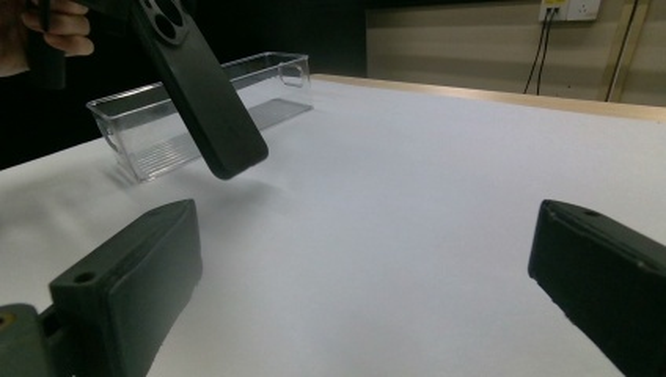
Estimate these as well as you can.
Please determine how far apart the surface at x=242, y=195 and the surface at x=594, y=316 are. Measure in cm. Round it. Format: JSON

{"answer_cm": 28}

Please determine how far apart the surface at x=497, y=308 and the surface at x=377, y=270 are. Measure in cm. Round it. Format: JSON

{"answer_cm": 7}

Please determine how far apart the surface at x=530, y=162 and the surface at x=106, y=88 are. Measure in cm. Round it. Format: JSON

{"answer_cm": 91}

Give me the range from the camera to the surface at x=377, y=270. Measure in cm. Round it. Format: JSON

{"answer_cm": 21}

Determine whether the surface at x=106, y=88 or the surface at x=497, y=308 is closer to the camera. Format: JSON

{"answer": "surface at x=497, y=308"}

